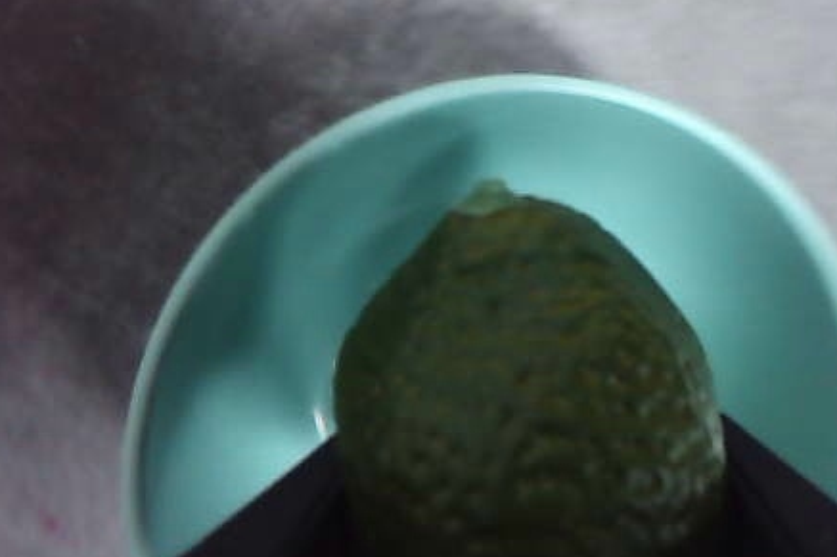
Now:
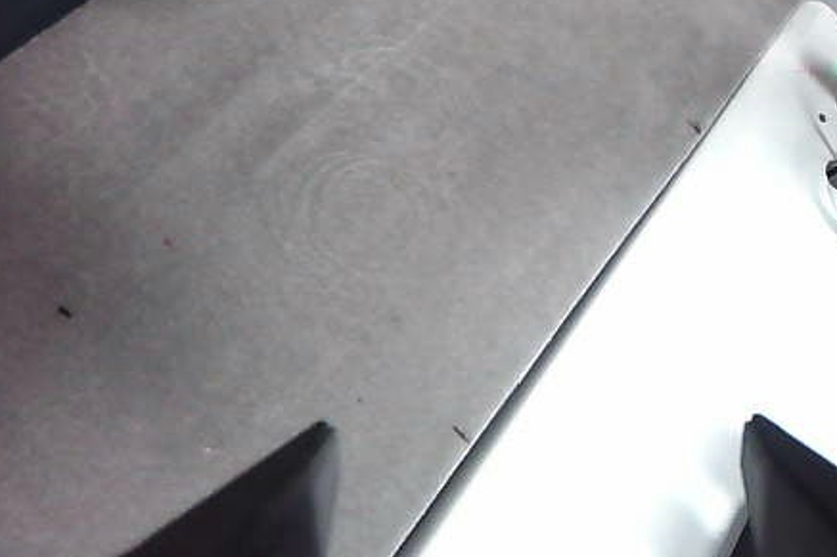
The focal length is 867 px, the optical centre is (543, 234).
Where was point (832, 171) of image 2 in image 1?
out of view
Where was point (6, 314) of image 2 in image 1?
out of view
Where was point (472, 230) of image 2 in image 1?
hidden
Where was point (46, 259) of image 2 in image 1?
out of view
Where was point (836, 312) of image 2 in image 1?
out of view
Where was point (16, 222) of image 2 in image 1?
out of view
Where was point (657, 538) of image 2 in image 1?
out of view
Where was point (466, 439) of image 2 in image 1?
out of view
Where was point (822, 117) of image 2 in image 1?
out of view
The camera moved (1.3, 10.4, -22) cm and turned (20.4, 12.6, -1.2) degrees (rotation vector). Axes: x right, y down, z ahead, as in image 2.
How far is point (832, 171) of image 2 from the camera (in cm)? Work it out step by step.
Match in image 1: out of view, so can't triangulate
Depth ≈ 52.2 cm
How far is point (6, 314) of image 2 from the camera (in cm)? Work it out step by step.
Match in image 1: out of view, so can't triangulate
Depth ≈ 30.8 cm
